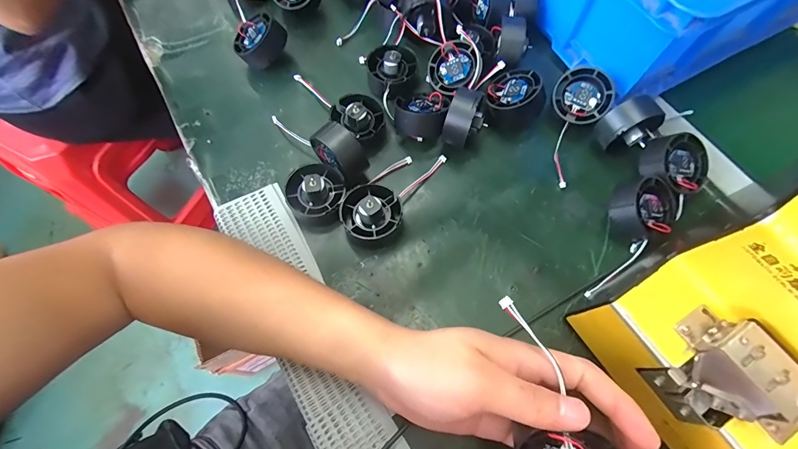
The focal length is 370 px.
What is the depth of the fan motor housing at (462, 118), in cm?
34.5
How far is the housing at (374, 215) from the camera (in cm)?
31.9
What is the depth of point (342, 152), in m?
0.32
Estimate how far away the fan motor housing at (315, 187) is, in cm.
32.7
